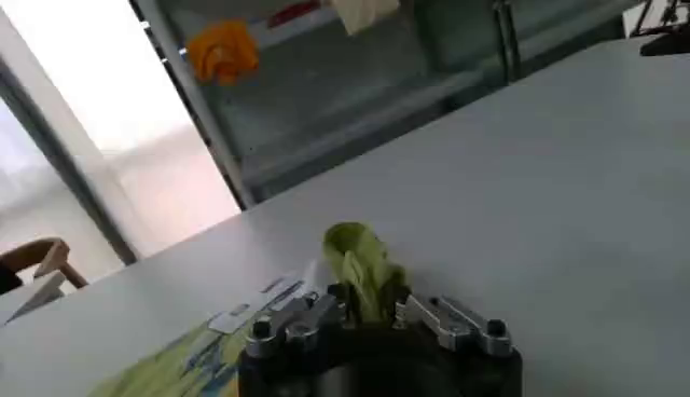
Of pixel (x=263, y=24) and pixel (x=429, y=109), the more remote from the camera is pixel (x=429, y=109).
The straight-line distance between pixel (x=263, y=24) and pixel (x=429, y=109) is 0.77 meters.
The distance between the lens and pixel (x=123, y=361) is 0.33 meters.
